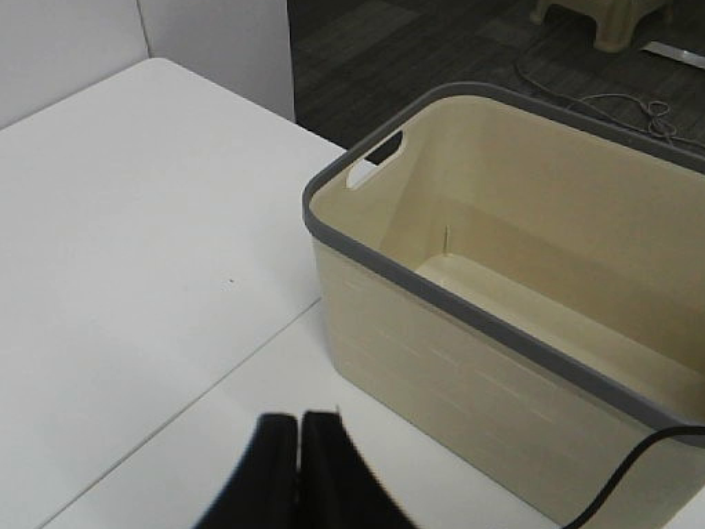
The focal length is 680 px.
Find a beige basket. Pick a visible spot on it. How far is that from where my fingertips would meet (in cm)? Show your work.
Where the fingertips would meet: pixel (295, 462), depth: about 12.1 cm
Beige basket: pixel (450, 355), depth: about 50.6 cm
Ahead = object depth - fingertip depth = 50.6 - 12.1 = 38.5 cm
Right of the fingertips: about 11.5 cm
Down from the fingertips: about 2.2 cm
Distance = sqrt(ahead^2 + right^2 + down^2) = sqrt(38.5^2 + 11.5^2 + 2.2^2) = 40.2 cm
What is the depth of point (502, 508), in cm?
57.7
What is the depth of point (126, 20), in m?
1.094
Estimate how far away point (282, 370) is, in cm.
69.3
